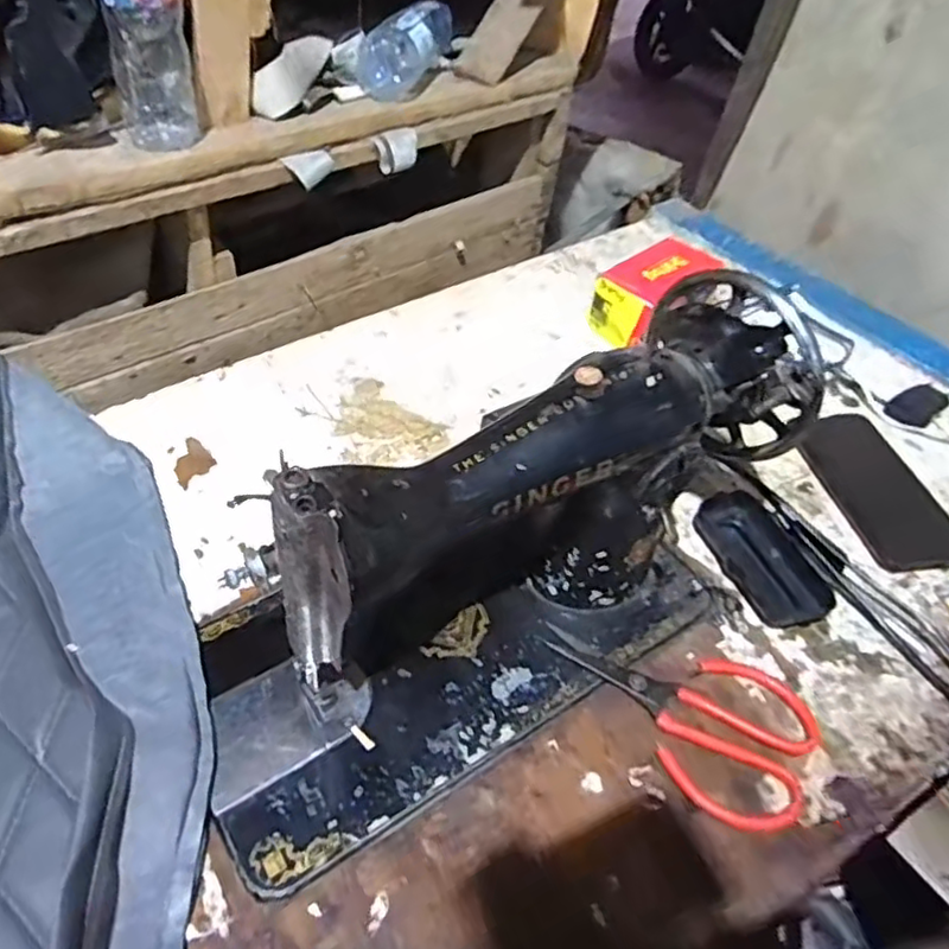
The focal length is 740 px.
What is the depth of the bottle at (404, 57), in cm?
86.6
